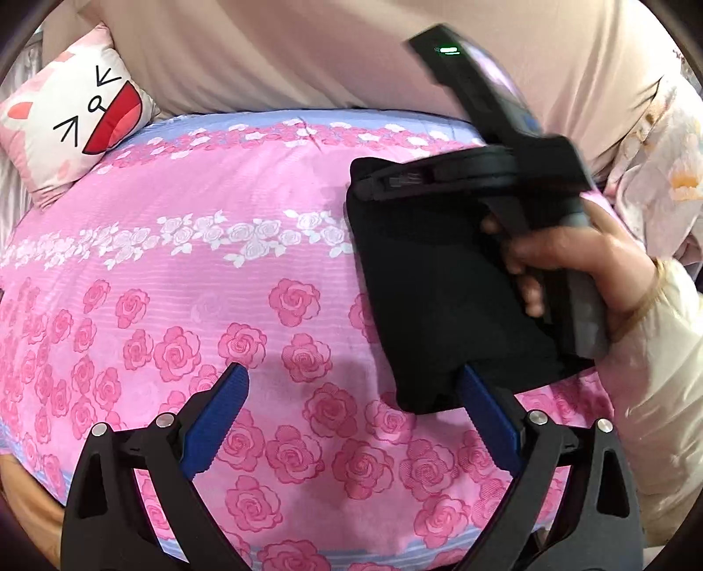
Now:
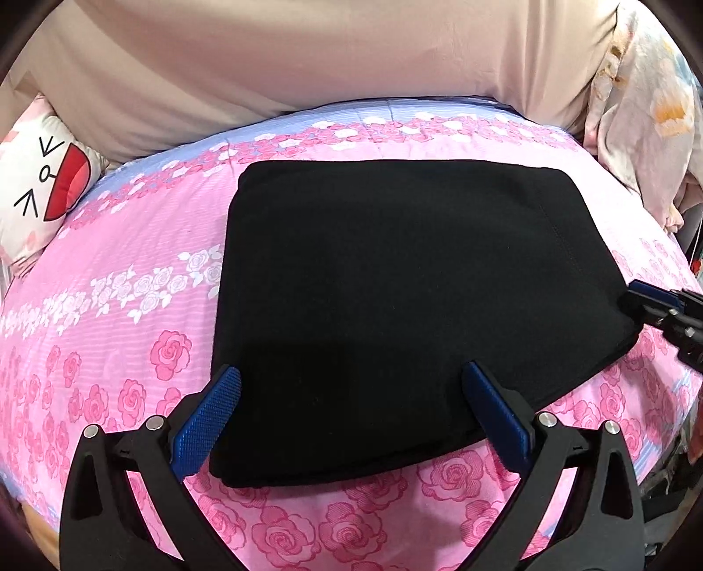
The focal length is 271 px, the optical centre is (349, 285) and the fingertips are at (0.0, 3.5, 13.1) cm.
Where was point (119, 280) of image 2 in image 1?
[203, 222]
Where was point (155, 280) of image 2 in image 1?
[258, 229]
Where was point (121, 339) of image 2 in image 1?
[217, 281]
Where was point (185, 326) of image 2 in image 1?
[308, 277]
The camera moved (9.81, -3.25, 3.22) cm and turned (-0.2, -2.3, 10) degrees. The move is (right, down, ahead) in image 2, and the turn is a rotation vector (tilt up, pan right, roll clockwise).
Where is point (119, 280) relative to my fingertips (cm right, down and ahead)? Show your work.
Same point in image 1: (203, 222)
Lens distortion: too large to triangulate
Depth by eye: about 20.8 cm
Right of the camera: about -24.1 cm
Down from the camera: about -0.6 cm
From the fingertips = (right, down, depth) - fingertips = (-24.1, -0.6, 20.8) - (0.0, 3.5, 13.1) = (-24.1, -4.1, 7.7) cm
Would the fingertips close on that exact spot? no
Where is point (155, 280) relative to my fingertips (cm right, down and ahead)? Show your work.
Same point in image 1: (258, 229)
Lens distortion: too large to triangulate
Depth by eye: about 20.4 cm
Right of the camera: about -17.9 cm
Down from the camera: about -0.5 cm
From the fingertips = (right, down, depth) - fingertips = (-17.9, -0.5, 20.4) - (0.0, 3.5, 13.1) = (-17.9, -4.0, 7.3) cm
Would the fingertips close on that exact spot? no
